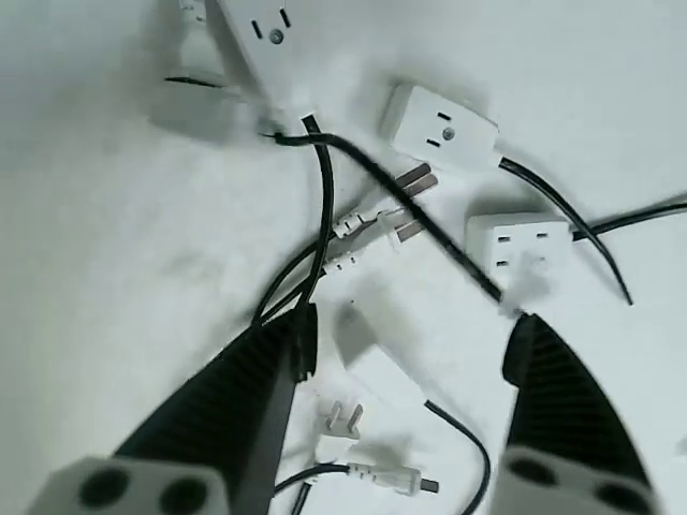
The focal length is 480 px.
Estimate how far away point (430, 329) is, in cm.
25.7
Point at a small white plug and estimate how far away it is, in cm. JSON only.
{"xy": [406, 480], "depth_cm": 25.4}
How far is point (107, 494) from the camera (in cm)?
6.9
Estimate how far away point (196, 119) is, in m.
0.206
